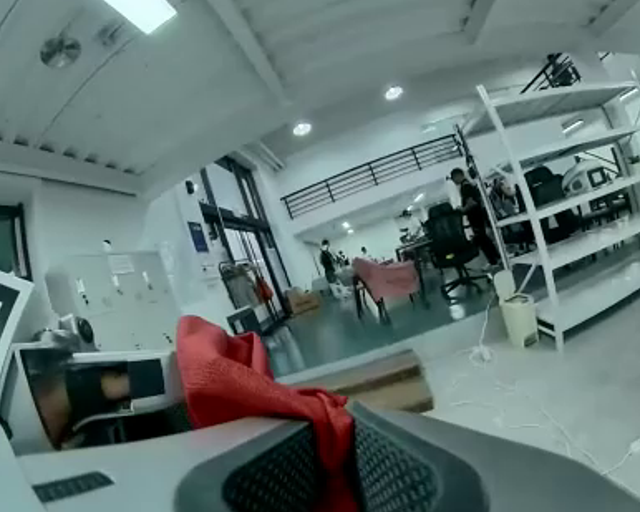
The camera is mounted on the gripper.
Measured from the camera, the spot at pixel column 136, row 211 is 2.46 m away.
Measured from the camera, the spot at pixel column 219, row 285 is 3.38 m away.
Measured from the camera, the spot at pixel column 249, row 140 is 2.33 m away.
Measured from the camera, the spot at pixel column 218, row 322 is 2.40 m away.
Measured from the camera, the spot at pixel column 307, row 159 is 5.32 m away.
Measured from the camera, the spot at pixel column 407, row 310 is 2.90 m away.
